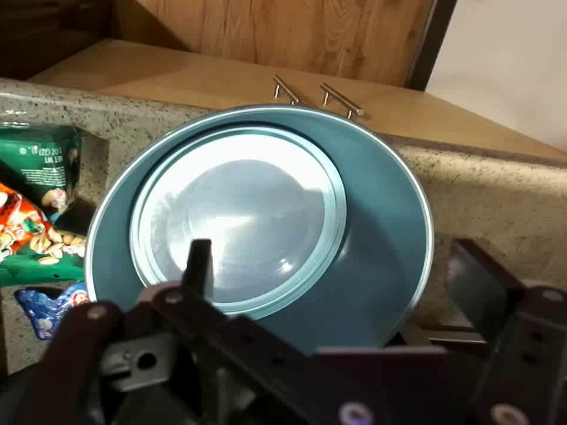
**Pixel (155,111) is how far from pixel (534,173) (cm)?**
Approx. 43.1 centimeters

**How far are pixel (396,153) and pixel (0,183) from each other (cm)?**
Approx. 32.4 centimeters

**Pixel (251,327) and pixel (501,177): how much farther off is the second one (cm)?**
Approx. 42.2 centimeters

